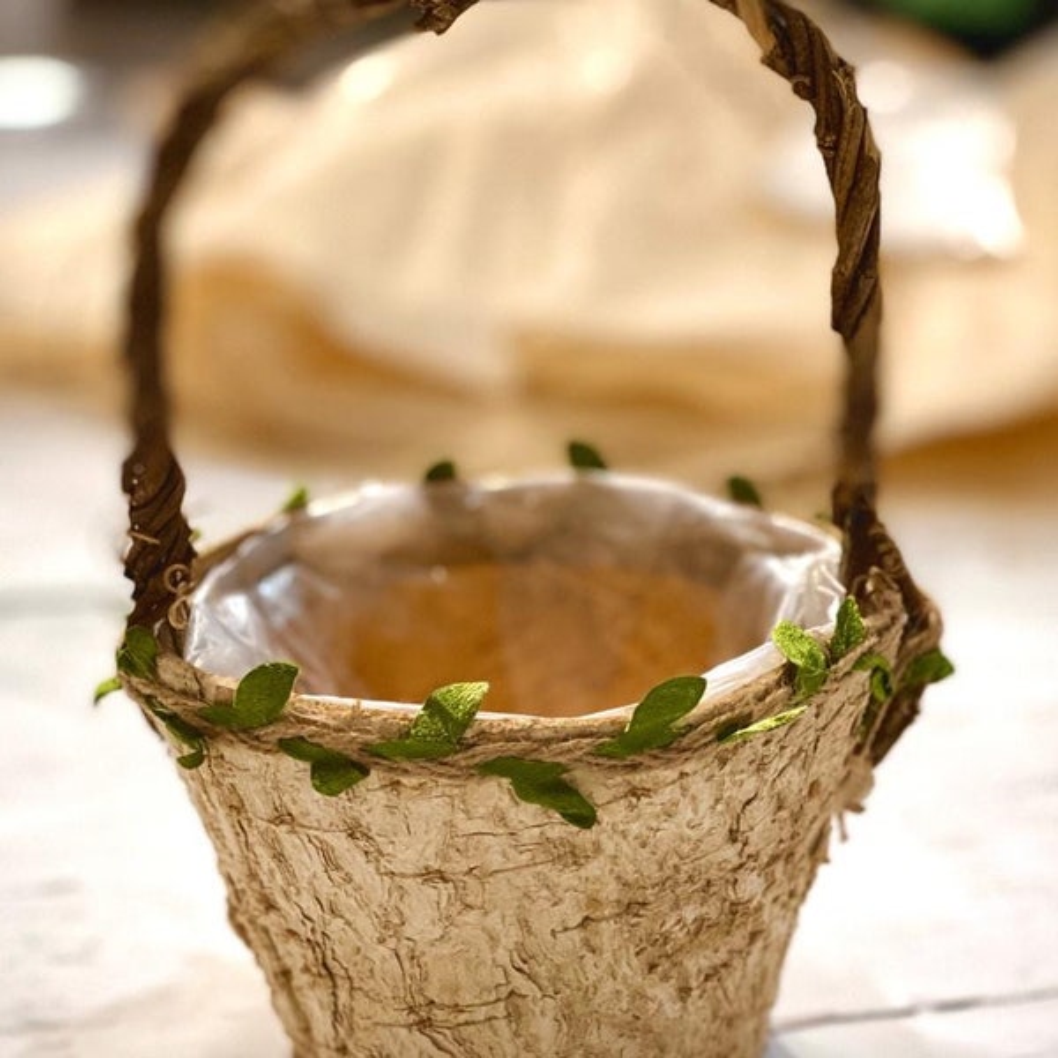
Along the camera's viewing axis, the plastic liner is 56.4 centimeters out.
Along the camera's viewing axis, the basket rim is 55.4 centimeters out.
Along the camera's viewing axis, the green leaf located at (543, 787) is 43.6 centimeters out.
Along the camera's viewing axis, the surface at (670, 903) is 46.1 centimeters out.
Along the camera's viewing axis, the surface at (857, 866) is 62.2 centimeters out.
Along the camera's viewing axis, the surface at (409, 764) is 43.4 centimeters out.
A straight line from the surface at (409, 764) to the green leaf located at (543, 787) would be 2.3 centimeters long.
